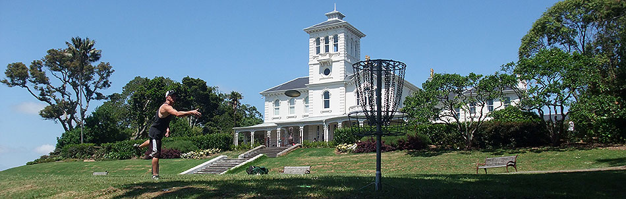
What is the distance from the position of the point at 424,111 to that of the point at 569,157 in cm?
897

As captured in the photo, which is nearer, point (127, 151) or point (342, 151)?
point (342, 151)

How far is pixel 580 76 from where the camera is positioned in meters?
28.1

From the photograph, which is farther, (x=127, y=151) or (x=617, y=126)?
(x=127, y=151)

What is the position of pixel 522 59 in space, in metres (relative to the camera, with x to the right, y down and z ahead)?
(12.89, -2.45, 30.62)

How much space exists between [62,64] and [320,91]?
30564 mm

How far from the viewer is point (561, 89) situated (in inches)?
1128

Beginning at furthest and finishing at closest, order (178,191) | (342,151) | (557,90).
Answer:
(342,151) > (557,90) > (178,191)

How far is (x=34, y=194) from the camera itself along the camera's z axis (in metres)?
10.5

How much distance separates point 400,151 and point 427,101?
3.96m

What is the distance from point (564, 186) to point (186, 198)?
808 centimetres

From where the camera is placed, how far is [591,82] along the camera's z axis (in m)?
28.5

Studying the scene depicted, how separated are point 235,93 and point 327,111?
24.2 meters

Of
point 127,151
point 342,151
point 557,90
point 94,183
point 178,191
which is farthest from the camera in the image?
point 127,151

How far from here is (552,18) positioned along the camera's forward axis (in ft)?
114

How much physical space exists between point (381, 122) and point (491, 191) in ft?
8.47

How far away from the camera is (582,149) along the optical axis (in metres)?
28.1

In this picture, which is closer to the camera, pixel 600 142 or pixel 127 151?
pixel 600 142

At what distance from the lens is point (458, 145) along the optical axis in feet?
111

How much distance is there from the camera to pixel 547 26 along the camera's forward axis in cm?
3453

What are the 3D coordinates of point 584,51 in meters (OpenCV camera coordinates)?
(18.78, -3.35, 34.53)

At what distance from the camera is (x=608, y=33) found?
1271 inches

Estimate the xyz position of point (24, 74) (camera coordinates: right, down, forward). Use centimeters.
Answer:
(-3276, -288, 5666)
